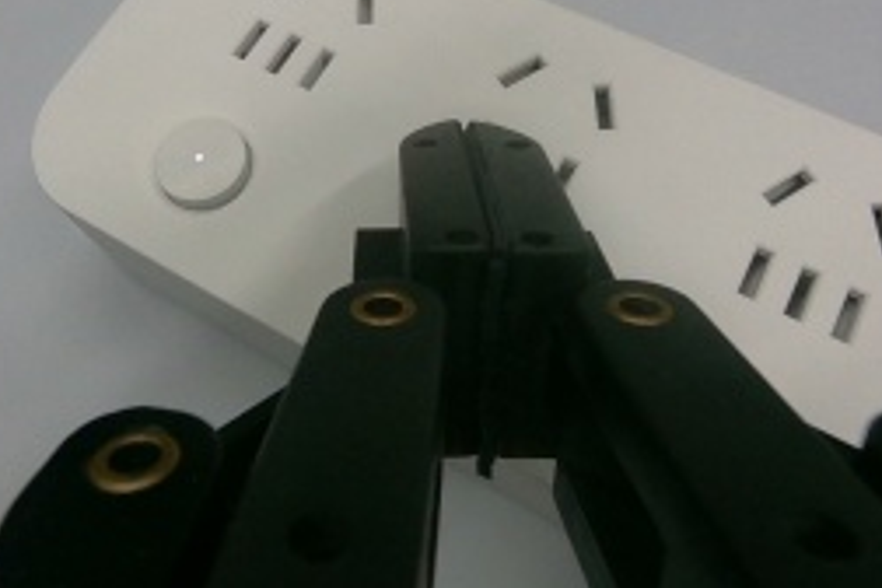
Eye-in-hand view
Q1. Tell me the distance between the camera and the round button near <204, 162>. I need it in inches. Digits only.
A1. 4.7

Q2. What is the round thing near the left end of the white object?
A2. A white button

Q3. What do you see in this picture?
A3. I see a white power strip with a round button on a pale grey surface, partly hidden behind my black gripper.

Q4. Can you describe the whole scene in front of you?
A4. My dark gripper is in the foreground, with its two fingers close together and brass-coloured rings at the joints. Beyond it, a white power strip with slotted sockets and a round button lies at an angle on a plain pale grey surface.

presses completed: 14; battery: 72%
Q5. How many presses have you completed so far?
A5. I have completed 14 presses.

Q6. Tell me if the round button near <204, 162> would slide into a 1 inch opening without touching the sides. True or false?
A6. true

